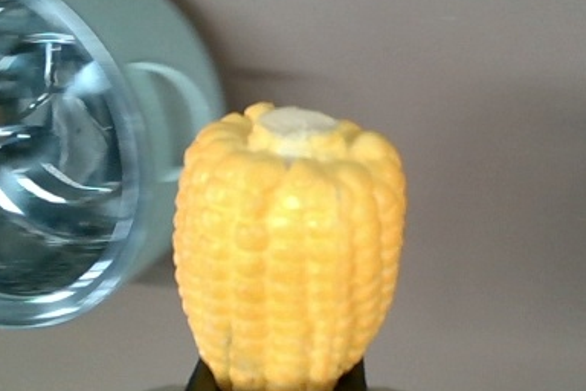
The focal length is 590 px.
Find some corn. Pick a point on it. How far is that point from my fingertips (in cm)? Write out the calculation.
Where the fingertips would meet: at (288, 365), depth ≈ 16.4 cm
Corn: at (290, 193), depth ≈ 11.5 cm
Forward = object depth - fingertip depth = 11.5 - 16.4 = -4.9 cm
Right of the fingertips ≈ 0.4 cm
Down from the fingertips ≈ -5.1 cm
Straight-line distance = sqrt(forward^2 + right^2 + down^2) = sqrt((-4.9)^2 + 0.4^2 + (-5.1)^2) = 7.1 cm
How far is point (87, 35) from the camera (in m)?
0.319
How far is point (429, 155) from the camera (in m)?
0.435
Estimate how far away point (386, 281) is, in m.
0.126
